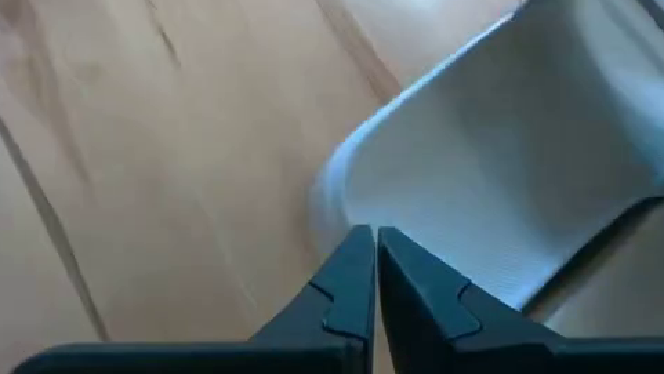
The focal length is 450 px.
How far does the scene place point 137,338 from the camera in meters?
0.130

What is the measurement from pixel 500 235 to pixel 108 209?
5.64 inches

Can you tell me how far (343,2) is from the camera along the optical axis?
18.9 cm

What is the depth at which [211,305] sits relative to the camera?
0.456 ft

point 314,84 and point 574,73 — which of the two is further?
point 574,73

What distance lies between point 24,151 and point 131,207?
3.5 cm

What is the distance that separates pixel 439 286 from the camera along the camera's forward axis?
0.243 ft

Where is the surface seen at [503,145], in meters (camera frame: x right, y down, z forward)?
(0.075, -0.018, 0.193)

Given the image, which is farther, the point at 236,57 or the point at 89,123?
the point at 236,57

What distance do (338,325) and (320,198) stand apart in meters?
0.092

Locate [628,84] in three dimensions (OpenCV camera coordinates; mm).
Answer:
(143, -49, 208)

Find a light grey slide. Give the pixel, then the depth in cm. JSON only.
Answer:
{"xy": [552, 158], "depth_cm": 20.1}

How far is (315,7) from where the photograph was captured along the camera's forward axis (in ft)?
0.601

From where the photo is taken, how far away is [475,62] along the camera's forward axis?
0.194 m

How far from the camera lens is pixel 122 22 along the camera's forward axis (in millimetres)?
154

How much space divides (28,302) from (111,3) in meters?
0.100

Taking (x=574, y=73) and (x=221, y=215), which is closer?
(x=221, y=215)

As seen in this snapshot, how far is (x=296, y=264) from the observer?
151 mm
